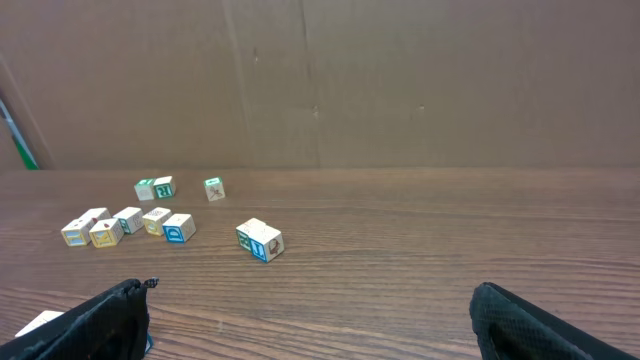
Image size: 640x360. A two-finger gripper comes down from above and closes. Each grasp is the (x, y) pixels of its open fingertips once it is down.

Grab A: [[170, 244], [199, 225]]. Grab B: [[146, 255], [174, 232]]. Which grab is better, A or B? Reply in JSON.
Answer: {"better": "A", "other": "finger_hits_object"}

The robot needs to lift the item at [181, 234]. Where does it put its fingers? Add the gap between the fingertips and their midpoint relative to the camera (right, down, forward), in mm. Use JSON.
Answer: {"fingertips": [[168, 243], [197, 225]], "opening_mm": 51, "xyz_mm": [-197, 82, 477]}

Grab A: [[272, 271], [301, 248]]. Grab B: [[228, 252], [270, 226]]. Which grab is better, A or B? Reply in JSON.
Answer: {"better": "B", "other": "misses"}

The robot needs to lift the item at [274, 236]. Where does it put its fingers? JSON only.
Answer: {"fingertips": [[247, 260], [287, 238]]}

